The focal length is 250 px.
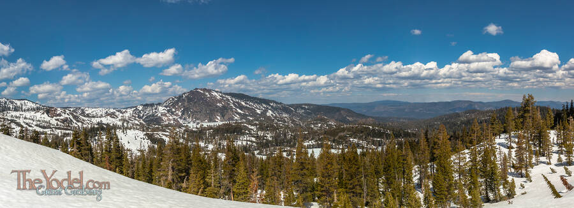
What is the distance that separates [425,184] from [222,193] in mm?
42966

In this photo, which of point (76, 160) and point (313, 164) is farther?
point (313, 164)

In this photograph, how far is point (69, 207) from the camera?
7.86 m

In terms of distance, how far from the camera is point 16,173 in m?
9.52

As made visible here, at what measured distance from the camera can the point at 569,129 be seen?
238 ft

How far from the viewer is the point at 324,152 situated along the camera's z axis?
180 feet

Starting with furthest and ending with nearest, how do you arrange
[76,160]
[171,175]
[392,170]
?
[392,170]
[171,175]
[76,160]

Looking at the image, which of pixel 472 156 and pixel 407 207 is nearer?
pixel 407 207

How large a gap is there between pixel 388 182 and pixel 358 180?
42.2 feet

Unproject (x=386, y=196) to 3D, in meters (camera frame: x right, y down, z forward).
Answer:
(21.43, 20.05, 54.12)

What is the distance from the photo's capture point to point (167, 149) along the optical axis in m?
44.3

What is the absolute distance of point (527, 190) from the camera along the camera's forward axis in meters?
54.8

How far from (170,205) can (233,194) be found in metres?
45.9

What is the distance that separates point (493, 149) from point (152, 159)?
9303 centimetres

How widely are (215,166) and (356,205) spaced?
1307 inches

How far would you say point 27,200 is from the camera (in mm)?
7621

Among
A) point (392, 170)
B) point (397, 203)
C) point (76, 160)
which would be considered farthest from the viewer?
point (392, 170)

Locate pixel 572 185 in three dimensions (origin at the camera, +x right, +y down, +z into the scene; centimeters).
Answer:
(4629, 1329, 4062)

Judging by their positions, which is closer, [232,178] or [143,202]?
[143,202]

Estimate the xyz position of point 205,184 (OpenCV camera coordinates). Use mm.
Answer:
(-15987, 15862, 49250)

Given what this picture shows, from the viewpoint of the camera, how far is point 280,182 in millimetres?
67938

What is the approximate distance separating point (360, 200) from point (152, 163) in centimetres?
4906

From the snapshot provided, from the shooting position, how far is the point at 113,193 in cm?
1041
